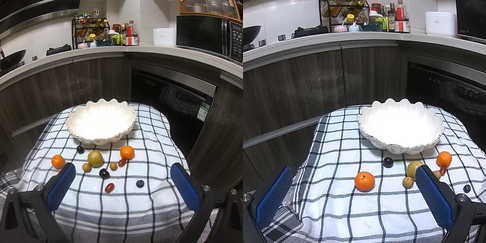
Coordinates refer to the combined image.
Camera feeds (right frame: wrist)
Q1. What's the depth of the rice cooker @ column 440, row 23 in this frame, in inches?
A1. 26.1 inches

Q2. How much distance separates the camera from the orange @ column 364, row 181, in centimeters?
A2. 31.0 centimeters

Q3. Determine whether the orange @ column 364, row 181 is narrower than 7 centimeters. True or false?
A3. True

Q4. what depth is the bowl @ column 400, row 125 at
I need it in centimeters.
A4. 52.8 centimeters

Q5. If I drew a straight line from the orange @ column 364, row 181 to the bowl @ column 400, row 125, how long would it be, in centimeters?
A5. 28.9 centimeters

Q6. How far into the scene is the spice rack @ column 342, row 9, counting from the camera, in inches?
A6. 33.9 inches

